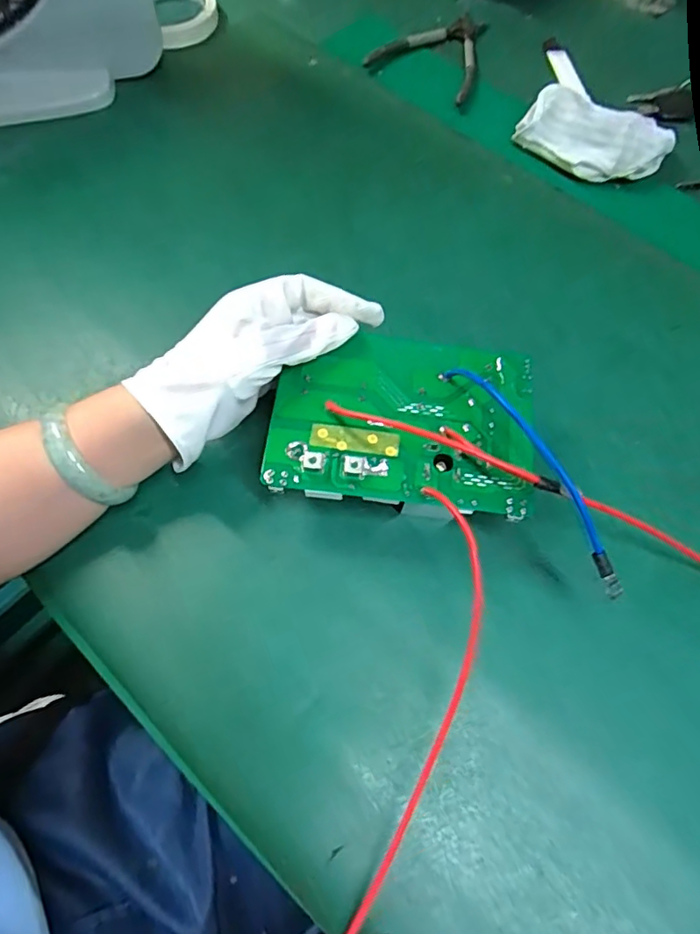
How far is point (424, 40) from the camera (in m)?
0.549
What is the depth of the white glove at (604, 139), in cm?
49.2
